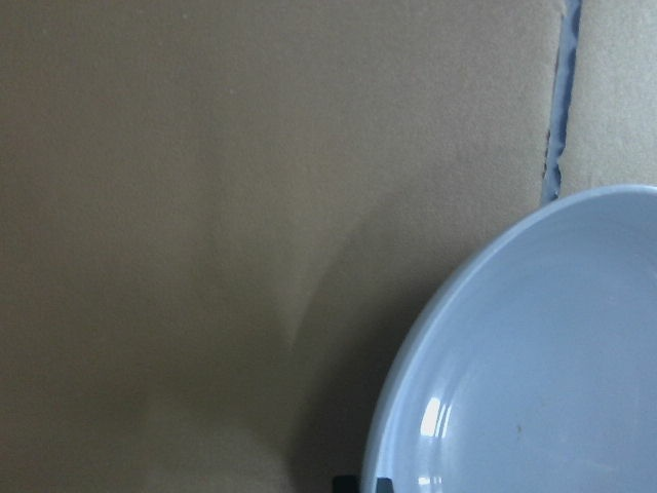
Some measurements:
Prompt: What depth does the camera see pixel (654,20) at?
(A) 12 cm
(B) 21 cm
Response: (B)

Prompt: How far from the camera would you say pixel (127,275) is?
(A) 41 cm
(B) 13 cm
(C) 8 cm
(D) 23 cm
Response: (B)

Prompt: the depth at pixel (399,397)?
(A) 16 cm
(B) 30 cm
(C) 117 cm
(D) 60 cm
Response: (A)

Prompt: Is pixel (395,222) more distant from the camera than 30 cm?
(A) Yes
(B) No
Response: (B)

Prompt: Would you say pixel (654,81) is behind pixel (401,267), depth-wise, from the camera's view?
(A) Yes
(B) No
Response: (A)

